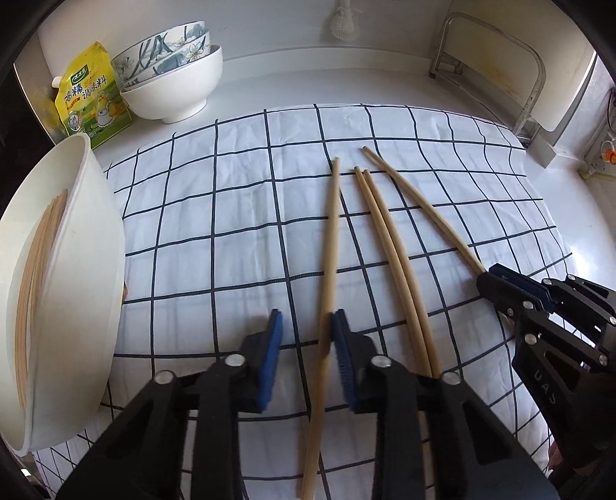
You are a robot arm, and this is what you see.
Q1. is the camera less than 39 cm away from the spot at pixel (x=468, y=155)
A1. Yes.

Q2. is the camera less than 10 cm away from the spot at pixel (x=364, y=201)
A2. No.

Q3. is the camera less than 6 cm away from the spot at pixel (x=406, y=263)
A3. No.

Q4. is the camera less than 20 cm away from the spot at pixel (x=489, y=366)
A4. Yes.

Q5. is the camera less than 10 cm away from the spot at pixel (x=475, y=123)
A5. No.

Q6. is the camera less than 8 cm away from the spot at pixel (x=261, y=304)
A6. No.

